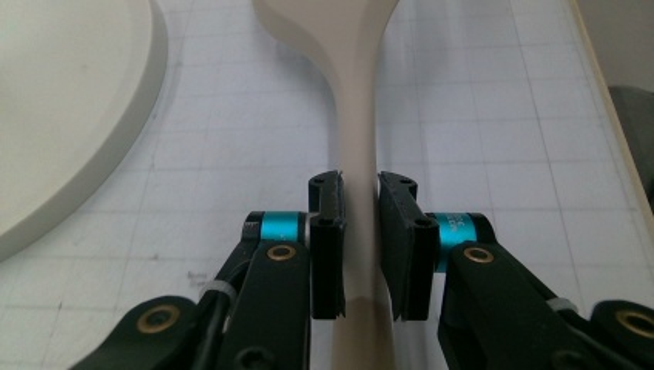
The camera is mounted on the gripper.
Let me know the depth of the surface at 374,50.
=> 115 mm.
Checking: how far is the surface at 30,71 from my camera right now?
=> 166 mm.
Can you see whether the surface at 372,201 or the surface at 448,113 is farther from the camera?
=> The surface at 448,113.
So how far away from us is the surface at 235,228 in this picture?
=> 134 mm.
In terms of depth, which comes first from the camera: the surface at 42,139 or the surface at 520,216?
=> The surface at 520,216.
